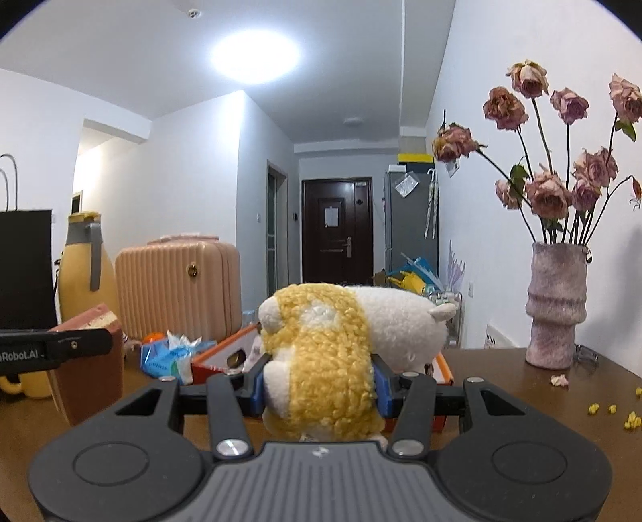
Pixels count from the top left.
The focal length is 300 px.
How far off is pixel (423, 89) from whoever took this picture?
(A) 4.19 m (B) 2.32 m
(B) 2.32 m
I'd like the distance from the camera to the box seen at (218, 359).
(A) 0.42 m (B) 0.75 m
(A) 0.42 m
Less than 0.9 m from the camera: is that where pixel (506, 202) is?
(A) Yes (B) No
(A) Yes
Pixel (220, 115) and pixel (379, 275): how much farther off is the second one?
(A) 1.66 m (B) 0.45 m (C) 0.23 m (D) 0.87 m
(A) 1.66 m
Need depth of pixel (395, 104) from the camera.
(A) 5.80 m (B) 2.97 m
(B) 2.97 m
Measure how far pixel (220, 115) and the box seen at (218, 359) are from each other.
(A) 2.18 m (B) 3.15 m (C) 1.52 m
(B) 3.15 m
